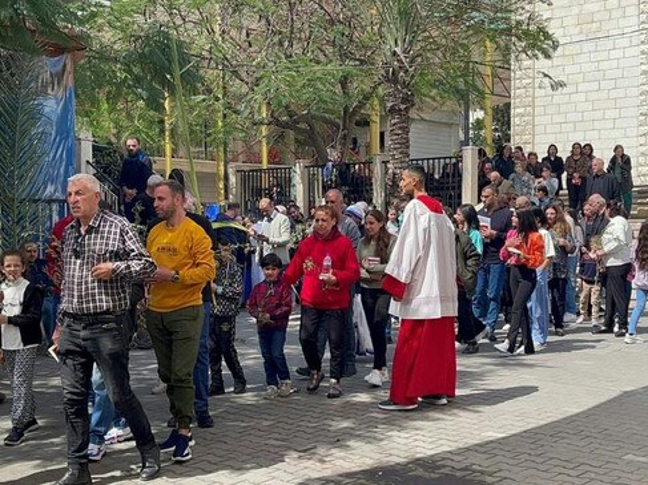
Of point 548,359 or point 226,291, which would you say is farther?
point 548,359

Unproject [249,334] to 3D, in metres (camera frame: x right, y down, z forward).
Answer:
(-1.06, 1.31, 13.22)

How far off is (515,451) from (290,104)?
16.7 m

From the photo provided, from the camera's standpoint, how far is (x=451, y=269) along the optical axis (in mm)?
8379

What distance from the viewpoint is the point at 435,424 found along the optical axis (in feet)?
25.2

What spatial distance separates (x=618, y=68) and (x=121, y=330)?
22772 millimetres

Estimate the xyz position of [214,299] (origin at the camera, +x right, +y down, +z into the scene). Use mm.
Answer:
(-1000, 524, 8503)

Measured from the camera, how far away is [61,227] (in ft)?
23.5

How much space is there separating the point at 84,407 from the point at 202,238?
1486 millimetres

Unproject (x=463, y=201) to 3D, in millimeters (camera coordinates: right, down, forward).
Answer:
(2935, -868, 19743)

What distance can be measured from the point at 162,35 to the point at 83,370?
5181 millimetres

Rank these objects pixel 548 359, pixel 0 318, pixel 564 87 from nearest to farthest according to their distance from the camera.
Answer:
pixel 0 318, pixel 548 359, pixel 564 87

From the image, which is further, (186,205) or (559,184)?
(559,184)

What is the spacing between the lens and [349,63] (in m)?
20.6

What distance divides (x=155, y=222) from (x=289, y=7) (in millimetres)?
15091

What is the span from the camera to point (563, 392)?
353 inches

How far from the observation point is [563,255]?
13.5 meters

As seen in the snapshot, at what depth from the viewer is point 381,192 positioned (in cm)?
2131

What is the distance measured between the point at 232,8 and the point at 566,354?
527 inches

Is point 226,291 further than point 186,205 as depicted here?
Yes

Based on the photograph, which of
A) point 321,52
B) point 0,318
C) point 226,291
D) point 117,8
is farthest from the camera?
point 321,52

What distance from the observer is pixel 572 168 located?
67.8 ft

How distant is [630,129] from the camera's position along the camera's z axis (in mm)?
25674
